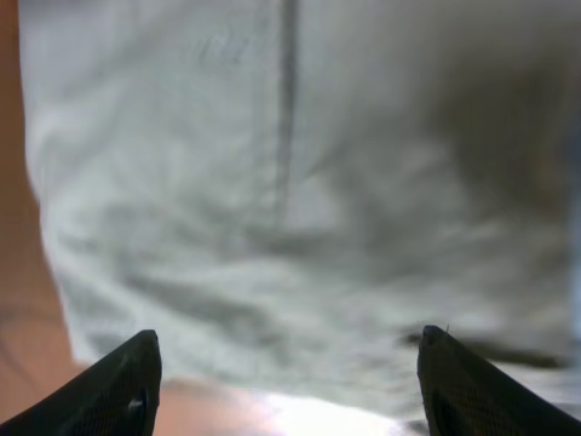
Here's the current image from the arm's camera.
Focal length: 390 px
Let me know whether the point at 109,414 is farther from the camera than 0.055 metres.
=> yes
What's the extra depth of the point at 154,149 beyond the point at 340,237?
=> 0.032 metres
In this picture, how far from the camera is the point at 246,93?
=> 0.208 metres
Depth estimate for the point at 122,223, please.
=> 0.248 metres
